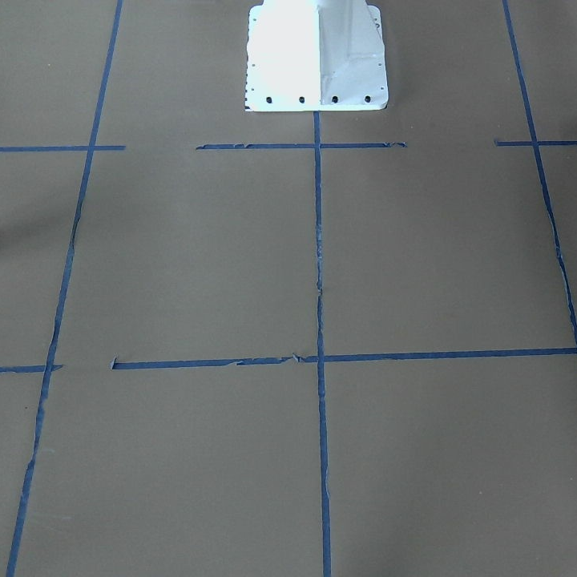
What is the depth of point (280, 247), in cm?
91.4
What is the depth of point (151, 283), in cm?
87.7
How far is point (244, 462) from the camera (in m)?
0.78
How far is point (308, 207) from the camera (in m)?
0.94
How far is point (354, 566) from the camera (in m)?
0.72
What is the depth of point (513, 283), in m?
0.91
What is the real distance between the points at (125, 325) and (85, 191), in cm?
26.0
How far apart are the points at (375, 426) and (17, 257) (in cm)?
62.7
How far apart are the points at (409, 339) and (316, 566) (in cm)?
34.2
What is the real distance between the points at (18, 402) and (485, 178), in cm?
81.8
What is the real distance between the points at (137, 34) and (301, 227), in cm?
54.5
